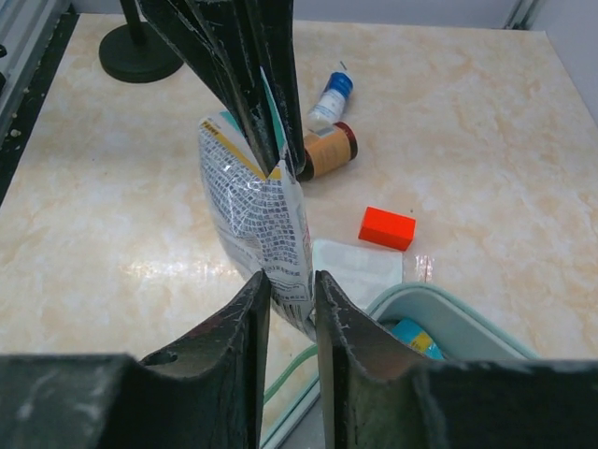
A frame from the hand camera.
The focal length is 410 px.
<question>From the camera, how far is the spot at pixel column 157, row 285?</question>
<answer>37.6 centimetres</answer>
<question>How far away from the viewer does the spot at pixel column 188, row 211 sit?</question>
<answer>41.9 centimetres</answer>
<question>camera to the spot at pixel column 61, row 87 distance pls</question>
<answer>50.2 centimetres</answer>
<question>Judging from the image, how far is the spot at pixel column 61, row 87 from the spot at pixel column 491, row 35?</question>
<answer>61.2 centimetres</answer>
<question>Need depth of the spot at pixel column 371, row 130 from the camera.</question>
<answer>49.3 centimetres</answer>
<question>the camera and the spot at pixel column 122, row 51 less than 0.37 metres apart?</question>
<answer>nope</answer>
